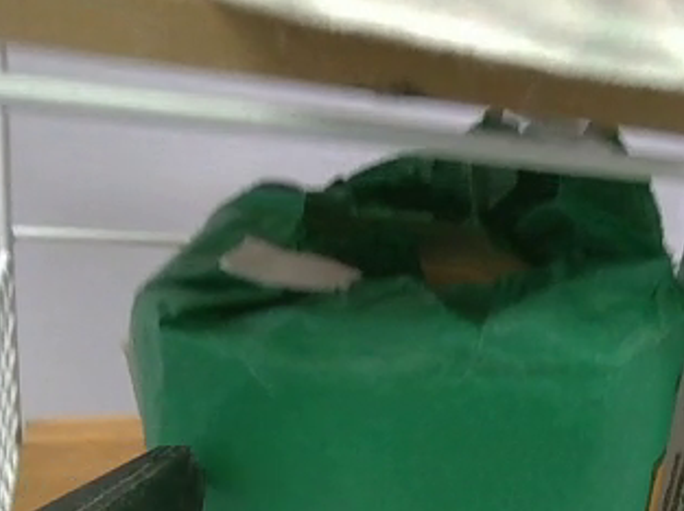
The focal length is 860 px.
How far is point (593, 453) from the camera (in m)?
0.16
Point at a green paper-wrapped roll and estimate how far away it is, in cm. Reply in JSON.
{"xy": [429, 455], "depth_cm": 14.7}
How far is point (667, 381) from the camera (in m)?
0.17
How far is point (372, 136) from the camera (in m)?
0.11
